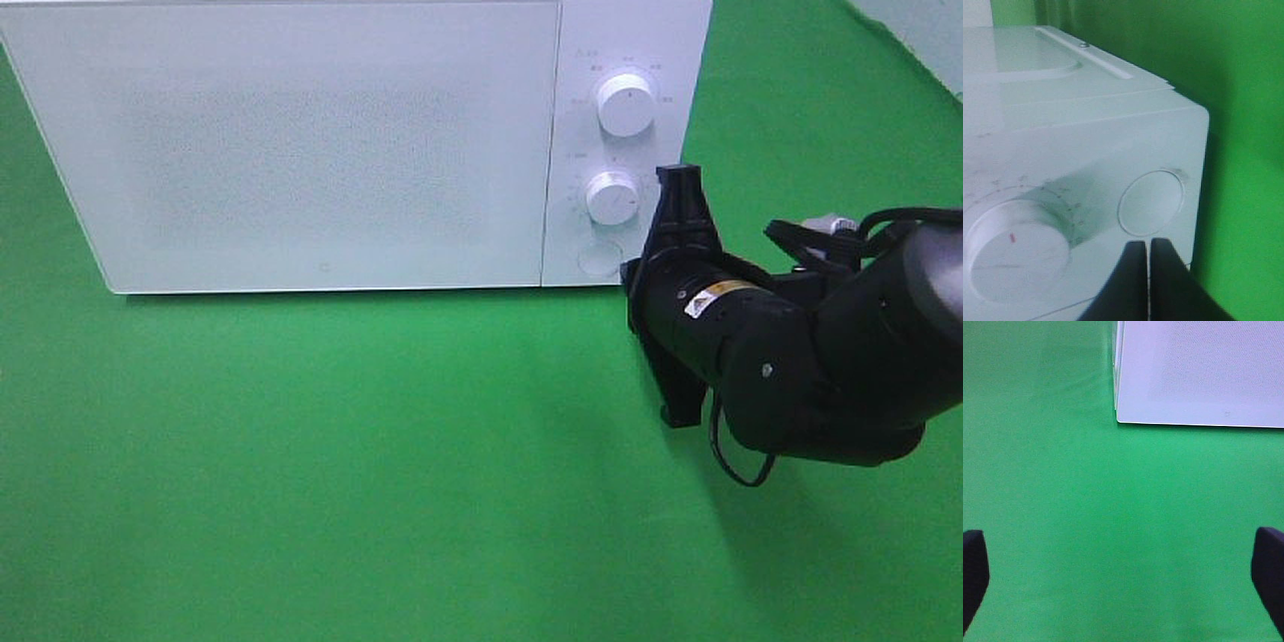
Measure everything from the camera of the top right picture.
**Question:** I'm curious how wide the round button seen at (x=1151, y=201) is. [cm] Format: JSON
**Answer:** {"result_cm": 3.6}

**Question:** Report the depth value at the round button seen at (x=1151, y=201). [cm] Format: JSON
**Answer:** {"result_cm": 18.0}

